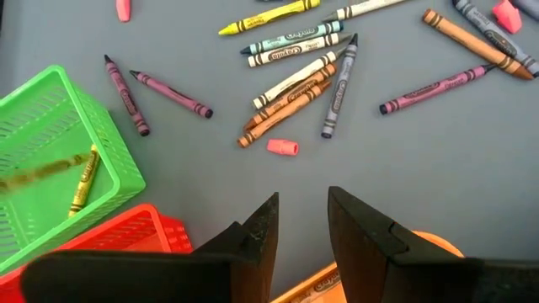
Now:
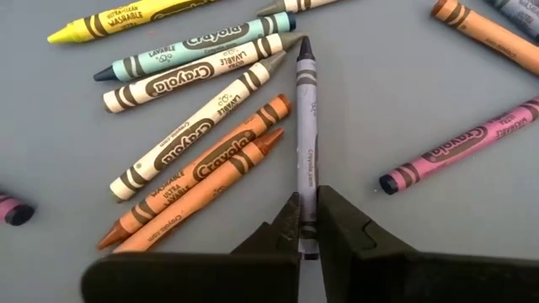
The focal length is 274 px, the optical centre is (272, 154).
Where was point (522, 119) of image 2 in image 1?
[461, 79]
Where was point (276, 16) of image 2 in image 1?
[333, 23]
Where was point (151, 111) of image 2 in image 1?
[269, 68]
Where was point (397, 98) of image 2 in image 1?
[395, 66]
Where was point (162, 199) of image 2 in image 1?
[272, 109]
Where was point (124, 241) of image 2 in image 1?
[254, 127]
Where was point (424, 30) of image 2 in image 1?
[416, 29]
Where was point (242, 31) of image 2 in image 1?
[315, 31]
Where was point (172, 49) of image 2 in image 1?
[279, 39]
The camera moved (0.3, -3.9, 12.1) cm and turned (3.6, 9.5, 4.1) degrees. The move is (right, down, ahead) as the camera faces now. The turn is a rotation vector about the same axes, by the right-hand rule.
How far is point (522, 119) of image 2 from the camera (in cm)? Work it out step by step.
Same point in image 1: (461, 79)
Lens distortion: small
Corrected for the turn = (461, 79) rotated by (-3.6, -9.5, -4.1) degrees = (394, 93)
Disparity in x = 394 - 522 = -128 px
Pixels from centre = 394 - 272 = 122 px
Depth = (focal length × move right - pixels from centre × move ahead) / disparity = (274 × 0.3 - 122 × 12.1) / (-128) = (82.2 - 1476.2) / (-128) = -1394 / (-128) = 10.9 cm
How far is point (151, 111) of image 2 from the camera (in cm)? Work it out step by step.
Same point in image 1: (269, 68)
Lens distortion: small
Corrected for the turn = (269, 68) rotated by (-3.6, -9.5, -4.1) degrees = (218, 87)
Disparity in x = 218 - 151 = 67 px
Pixels from centre = 218 - 272 = -54 px
Depth = (focal length × move right - pixels from centre × move ahead) / disparity = (274 × 0.3 - (-54) × 12.1) / 67 = (82.2 - (-653.4)) / 67 = 735.6 / 67 = 11.0 cm
